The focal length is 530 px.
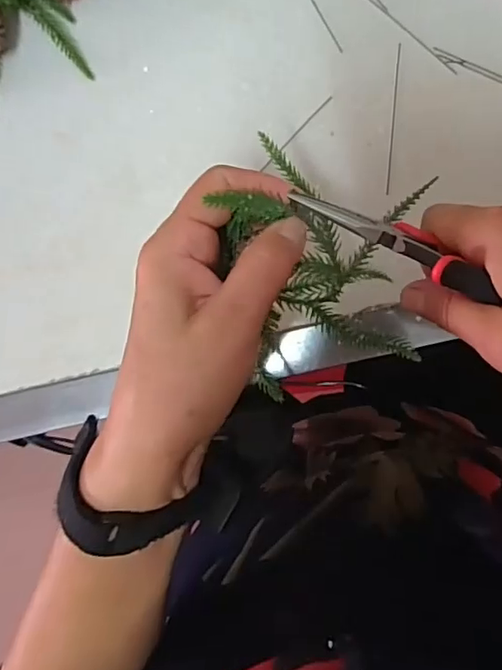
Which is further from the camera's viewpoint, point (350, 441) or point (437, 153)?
point (350, 441)

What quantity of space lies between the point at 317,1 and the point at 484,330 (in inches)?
9.97

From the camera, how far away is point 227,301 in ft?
0.678

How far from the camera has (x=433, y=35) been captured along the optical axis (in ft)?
1.002

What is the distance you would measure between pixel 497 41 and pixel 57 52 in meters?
0.291

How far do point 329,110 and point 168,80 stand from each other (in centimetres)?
11.0

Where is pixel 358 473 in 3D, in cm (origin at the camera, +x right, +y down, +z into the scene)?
(7.1, 8.5, 35.0)

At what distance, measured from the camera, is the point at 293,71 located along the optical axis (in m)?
0.325

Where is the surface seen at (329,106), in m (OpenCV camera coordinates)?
(0.051, -0.150, 0.323)

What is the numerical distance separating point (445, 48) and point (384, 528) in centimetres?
30.4

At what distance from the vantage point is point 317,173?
0.328m

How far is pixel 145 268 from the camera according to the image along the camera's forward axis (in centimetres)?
21.9

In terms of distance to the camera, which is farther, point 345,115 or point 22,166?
point 22,166

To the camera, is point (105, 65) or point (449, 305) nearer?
point (449, 305)

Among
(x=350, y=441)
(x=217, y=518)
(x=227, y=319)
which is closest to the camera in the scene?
(x=227, y=319)

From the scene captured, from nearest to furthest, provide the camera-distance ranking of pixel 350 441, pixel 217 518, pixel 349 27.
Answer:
pixel 217 518 < pixel 349 27 < pixel 350 441

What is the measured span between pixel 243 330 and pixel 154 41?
242mm

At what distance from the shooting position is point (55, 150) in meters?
0.352

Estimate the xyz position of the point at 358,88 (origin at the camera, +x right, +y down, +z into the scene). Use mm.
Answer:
(70, -161, 319)

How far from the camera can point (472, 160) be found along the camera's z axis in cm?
31.1

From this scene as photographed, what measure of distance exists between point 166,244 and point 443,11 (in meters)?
0.248

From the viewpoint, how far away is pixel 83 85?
0.346m

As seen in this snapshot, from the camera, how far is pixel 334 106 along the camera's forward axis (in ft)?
1.058
